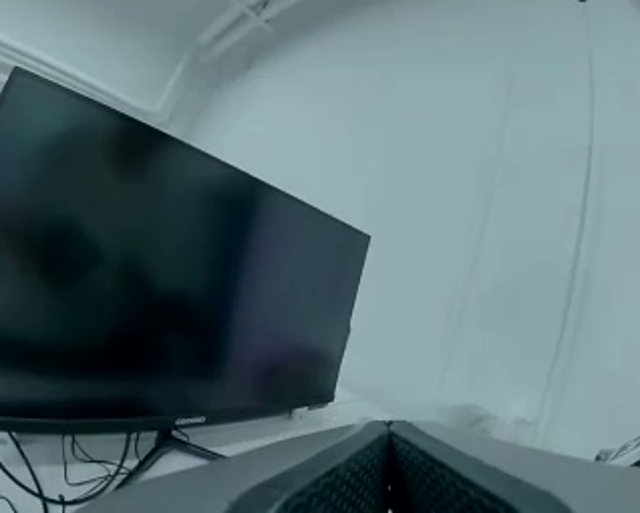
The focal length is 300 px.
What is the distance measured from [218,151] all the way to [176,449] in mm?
2357

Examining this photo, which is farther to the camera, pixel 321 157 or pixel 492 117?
pixel 321 157

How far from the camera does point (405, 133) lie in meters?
1.128

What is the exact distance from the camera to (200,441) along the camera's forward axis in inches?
19.95

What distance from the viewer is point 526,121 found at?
787 millimetres

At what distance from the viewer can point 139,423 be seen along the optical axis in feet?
1.145

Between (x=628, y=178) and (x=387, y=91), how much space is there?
1039mm

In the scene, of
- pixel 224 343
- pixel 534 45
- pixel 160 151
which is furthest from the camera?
pixel 534 45

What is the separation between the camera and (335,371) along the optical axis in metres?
0.599

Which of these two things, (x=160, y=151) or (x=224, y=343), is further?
(x=224, y=343)

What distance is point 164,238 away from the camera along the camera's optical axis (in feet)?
1.186

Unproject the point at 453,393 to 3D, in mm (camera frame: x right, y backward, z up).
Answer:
(373, -761, -398)

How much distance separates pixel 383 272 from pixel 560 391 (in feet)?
2.192

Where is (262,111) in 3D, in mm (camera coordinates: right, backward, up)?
(-426, -2078, 1013)

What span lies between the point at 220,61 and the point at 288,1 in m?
1.257

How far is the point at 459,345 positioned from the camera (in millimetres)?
785

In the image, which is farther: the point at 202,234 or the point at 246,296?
the point at 246,296

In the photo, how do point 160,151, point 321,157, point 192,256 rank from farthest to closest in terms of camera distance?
1. point 321,157
2. point 192,256
3. point 160,151

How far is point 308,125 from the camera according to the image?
1623mm

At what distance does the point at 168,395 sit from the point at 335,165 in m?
1.189

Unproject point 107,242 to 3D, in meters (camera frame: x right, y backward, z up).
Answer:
(-0.236, -0.318, 0.017)

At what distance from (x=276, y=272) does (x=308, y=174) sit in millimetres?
1104

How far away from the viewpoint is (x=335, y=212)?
128.7 cm
